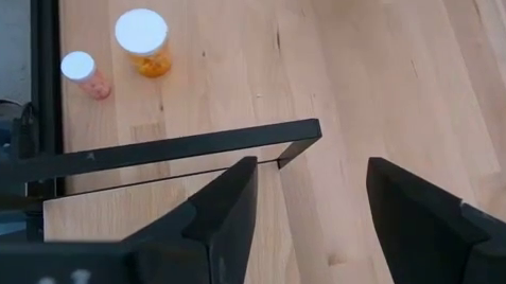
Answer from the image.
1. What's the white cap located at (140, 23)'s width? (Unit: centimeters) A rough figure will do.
5 cm.
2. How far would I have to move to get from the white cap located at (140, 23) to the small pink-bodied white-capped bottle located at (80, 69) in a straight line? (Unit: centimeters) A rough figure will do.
7 cm.
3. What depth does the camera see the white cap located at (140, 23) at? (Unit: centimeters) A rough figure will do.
31 cm.
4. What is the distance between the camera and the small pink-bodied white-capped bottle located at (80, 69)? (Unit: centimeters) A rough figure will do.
30 cm.
